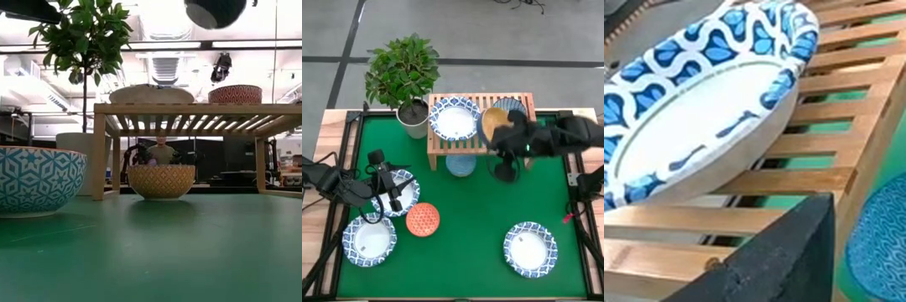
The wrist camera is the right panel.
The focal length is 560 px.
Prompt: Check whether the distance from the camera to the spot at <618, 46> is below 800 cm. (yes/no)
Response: yes

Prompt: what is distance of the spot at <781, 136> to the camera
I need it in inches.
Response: 13.0 in.

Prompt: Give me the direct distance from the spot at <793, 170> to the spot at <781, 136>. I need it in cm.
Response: Estimated: 3.4 cm.

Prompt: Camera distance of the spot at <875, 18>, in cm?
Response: 38.8 cm, roughly.

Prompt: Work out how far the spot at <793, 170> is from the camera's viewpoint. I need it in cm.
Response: It's roughly 30.3 cm from the lens.

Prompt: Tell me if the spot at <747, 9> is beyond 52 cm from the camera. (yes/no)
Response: no

